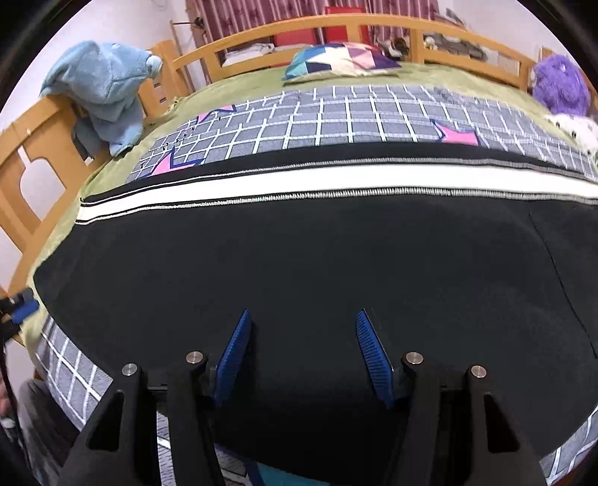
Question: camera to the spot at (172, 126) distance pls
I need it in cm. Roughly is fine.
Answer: 57 cm

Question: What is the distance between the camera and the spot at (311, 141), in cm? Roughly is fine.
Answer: 28 cm

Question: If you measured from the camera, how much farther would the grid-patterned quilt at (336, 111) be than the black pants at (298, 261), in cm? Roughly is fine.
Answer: 17 cm

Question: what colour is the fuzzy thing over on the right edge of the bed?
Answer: the fuzzy thing on the right is purple.

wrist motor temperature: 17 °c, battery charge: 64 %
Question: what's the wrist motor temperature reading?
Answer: the wrist motor temperature is 17 °c.

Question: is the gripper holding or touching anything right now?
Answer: it looks like the gripper's fingers are at the near edge of the black fabric with the white stripe, but i can't tell for sure if they're gripping it.

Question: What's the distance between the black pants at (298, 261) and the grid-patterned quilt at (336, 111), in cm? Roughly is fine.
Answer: 29 cm

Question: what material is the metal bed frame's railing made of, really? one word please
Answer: wood

